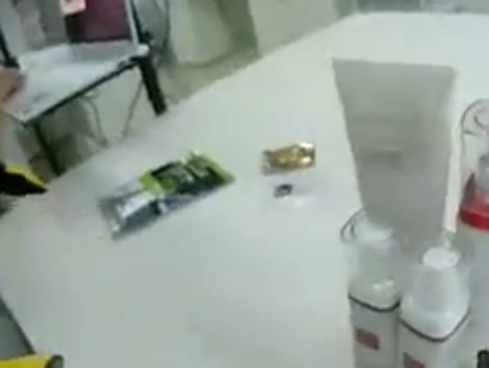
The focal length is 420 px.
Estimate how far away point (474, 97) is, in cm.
55.1
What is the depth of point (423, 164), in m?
0.18
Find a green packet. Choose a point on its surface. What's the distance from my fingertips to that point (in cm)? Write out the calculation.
Where the fingertips would meet: pixel (304, 345), depth: about 12.8 cm
Green packet: pixel (183, 182), depth: about 52.0 cm
Ahead = object depth - fingertip depth = 52.0 - 12.8 = 39.2 cm
Right of the fingertips: about -12.1 cm
Down from the fingertips: about -4.7 cm
Total distance = sqrt(ahead^2 + right^2 + down^2) = sqrt(39.2^2 + (-12.1)^2 + (-4.7)^2) = 41.3 cm
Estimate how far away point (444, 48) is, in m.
0.76
